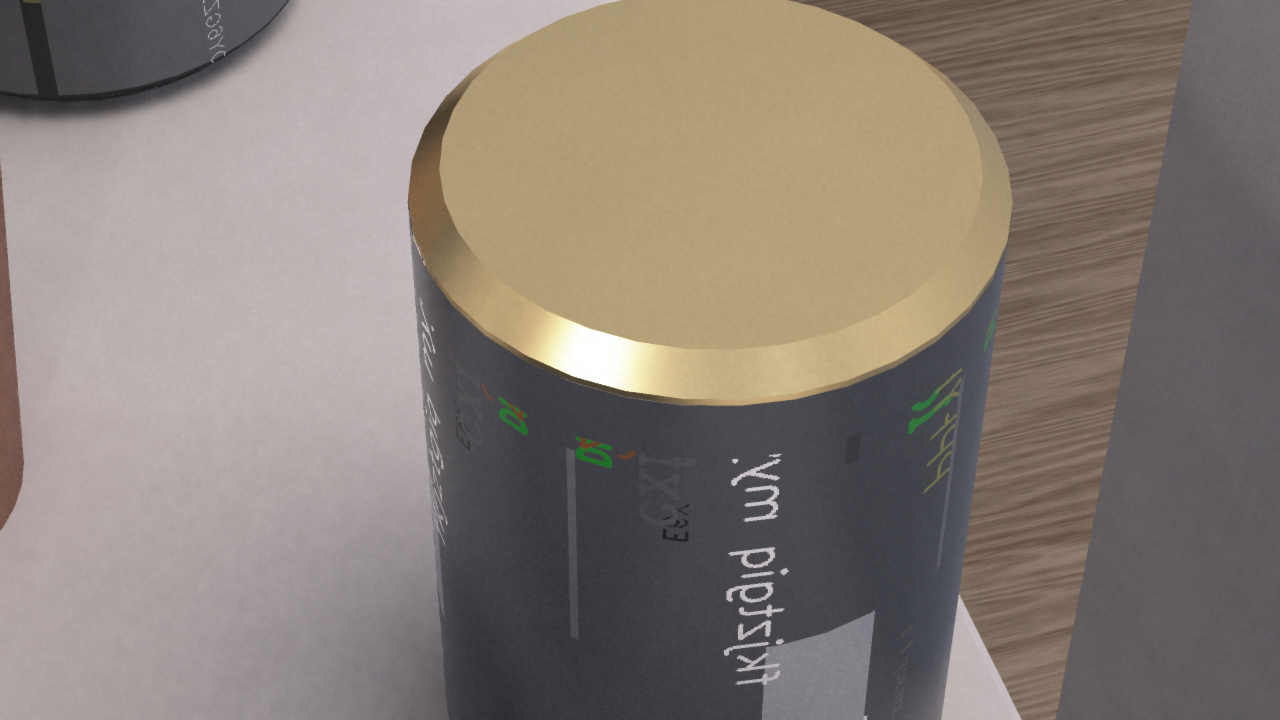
the can at x=704, y=365 depth from viewpoint (cm) = 30.1
pixel x=814, y=51 range from camera (cm) = 33.8
distance from camera to pixel x=891, y=183 (cm) = 32.1
pixel x=740, y=353 camera range (cm) = 30.1
less depth (pixel x=334, y=561 vs pixel x=745, y=313) = pixel x=745, y=313
